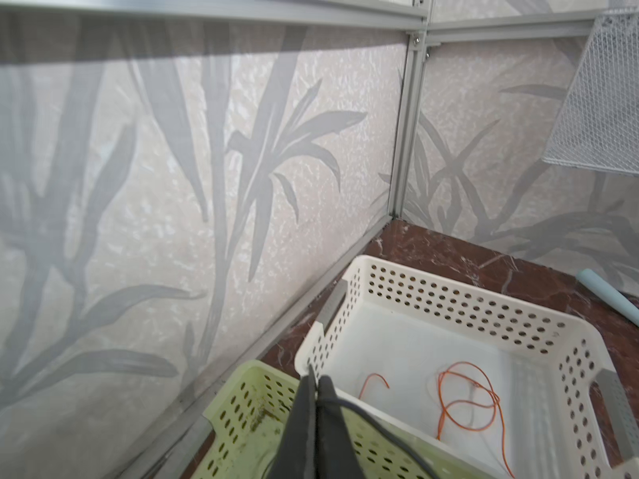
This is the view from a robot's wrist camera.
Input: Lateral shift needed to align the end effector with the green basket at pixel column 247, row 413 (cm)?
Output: Left by 7.7 centimeters
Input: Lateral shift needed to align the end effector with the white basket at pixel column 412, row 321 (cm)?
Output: Right by 15.1 centimeters
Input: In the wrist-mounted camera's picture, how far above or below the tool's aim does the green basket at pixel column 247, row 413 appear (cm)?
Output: Down by 20.8 centimeters
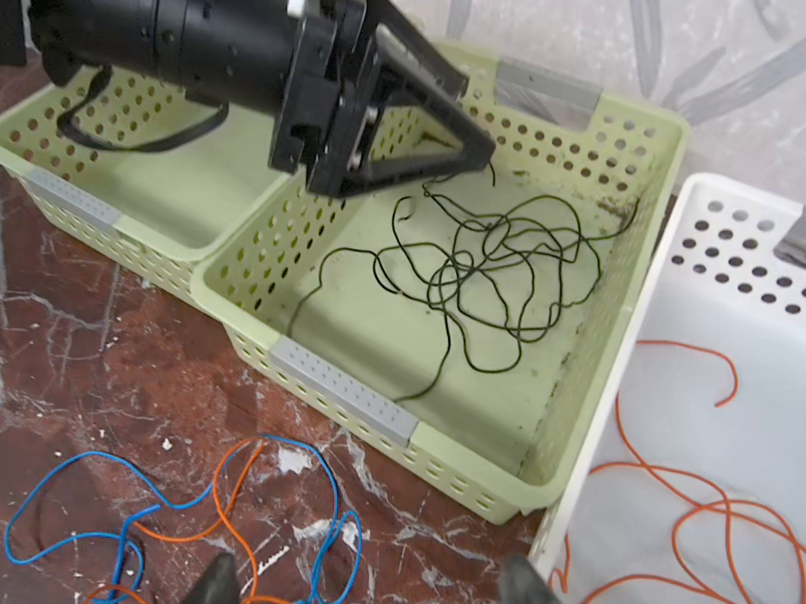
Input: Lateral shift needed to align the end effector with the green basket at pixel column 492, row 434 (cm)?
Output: Right by 7.6 centimeters
